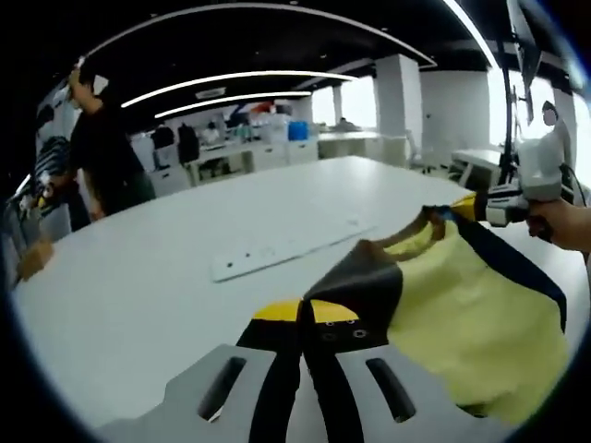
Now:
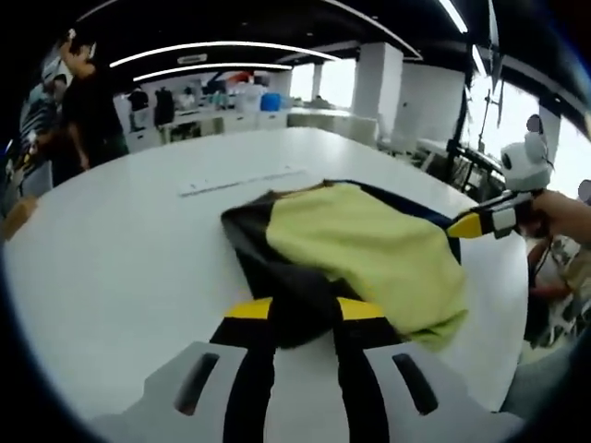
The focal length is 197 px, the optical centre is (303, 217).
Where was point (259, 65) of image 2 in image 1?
[278, 94]
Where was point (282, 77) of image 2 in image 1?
[302, 103]
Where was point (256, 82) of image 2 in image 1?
[278, 111]
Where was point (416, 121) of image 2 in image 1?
[442, 131]
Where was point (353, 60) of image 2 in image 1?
[369, 77]
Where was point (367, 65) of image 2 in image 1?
[386, 81]
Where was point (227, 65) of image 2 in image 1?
[247, 96]
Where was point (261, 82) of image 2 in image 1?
[283, 111]
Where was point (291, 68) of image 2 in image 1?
[310, 94]
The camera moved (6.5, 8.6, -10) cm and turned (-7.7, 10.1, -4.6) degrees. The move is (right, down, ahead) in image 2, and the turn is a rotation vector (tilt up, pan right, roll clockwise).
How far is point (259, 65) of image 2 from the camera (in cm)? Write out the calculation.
Same point in image 1: (278, 94)
Lens distortion: too large to triangulate
Depth by eye ≈ 484.8 cm
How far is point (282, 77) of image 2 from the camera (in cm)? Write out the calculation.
Same point in image 1: (302, 103)
Lens distortion: too large to triangulate
Depth by eye ≈ 523.8 cm
